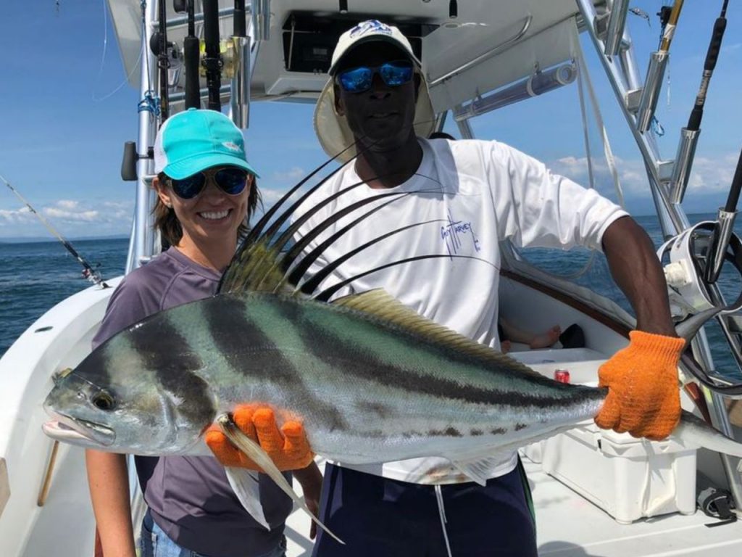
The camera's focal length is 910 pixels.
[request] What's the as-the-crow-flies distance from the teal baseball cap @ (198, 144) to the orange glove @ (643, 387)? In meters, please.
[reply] 0.97 metres
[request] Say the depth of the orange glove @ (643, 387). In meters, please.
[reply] 1.68 metres
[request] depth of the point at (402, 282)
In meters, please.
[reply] 1.91 metres
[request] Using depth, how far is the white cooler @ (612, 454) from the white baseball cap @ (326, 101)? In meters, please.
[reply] 1.32 metres
